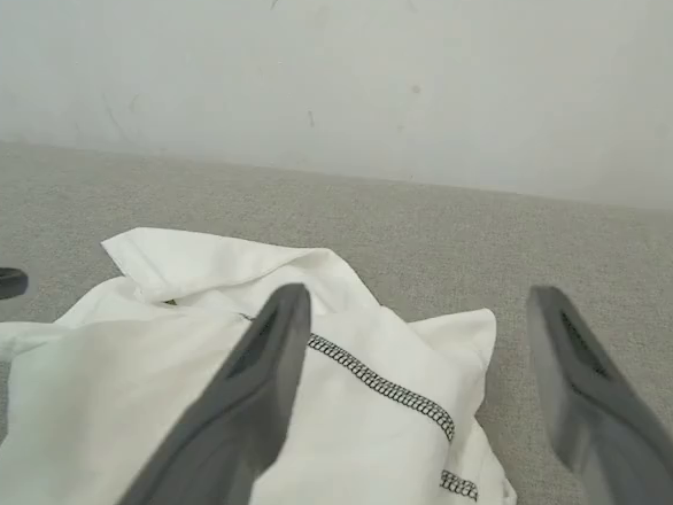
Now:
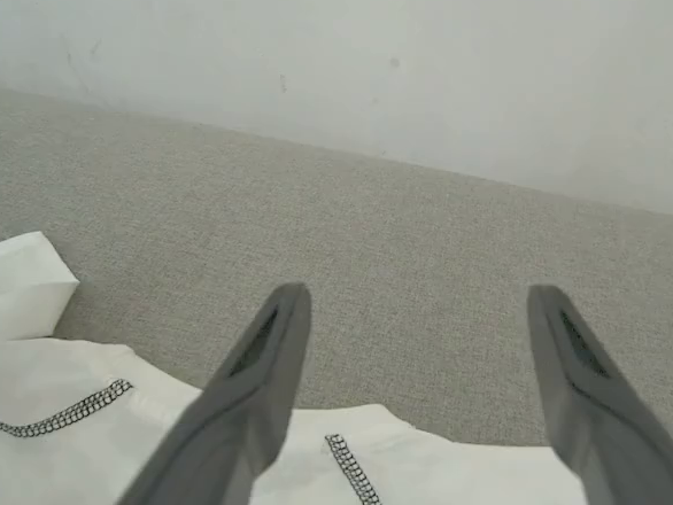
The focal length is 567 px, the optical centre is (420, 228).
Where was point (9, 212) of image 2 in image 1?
[73, 261]
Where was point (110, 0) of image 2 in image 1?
[145, 55]
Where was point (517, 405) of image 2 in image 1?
hidden
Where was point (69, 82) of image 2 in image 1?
[111, 134]
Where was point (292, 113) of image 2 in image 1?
[321, 146]
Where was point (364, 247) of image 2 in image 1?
[403, 268]
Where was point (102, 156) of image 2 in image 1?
[151, 202]
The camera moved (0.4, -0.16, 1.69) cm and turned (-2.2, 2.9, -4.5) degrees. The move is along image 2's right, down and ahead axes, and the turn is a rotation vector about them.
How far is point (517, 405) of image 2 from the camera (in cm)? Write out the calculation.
Same point in image 1: hidden, so can't triangulate
Depth ≈ 30.4 cm
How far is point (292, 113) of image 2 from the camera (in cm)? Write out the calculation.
Same point in image 1: (321, 146)
Lens distortion: small
Corrected for the turn = (321, 146) rotated by (2.2, -2.9, 4.5) degrees = (298, 114)
Shift in x = 298 - 292 = 6 px, too small to triangulate
Depth ≈ 65.7 cm
